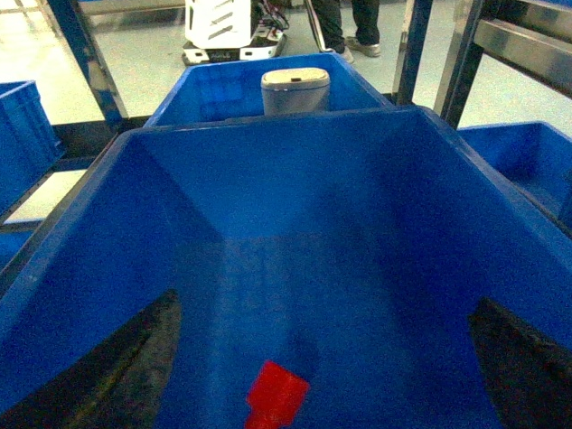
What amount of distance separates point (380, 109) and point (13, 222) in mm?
705

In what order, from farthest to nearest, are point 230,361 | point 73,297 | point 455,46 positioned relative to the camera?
point 455,46 → point 230,361 → point 73,297

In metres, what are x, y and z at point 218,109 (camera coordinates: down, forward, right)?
(-0.230, 0.799, -0.149)

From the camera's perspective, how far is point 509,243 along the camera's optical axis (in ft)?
0.861

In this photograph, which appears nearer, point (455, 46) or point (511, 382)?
point (511, 382)

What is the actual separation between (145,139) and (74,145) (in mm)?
533

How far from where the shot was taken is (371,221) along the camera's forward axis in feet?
1.622

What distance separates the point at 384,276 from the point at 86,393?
0.401 metres

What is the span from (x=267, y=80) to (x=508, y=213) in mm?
537

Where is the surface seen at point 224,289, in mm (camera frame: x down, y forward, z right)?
(91, 435, -74)

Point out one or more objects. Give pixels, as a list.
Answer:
- blue bin [295,206]

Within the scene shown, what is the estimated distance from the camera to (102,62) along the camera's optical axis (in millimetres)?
747

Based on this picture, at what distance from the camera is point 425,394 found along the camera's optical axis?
320 millimetres

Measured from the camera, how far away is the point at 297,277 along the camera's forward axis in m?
0.441

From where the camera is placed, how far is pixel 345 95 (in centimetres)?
64.0

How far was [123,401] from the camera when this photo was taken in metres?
0.071

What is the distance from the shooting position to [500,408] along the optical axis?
85mm

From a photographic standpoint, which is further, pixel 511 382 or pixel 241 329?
pixel 241 329
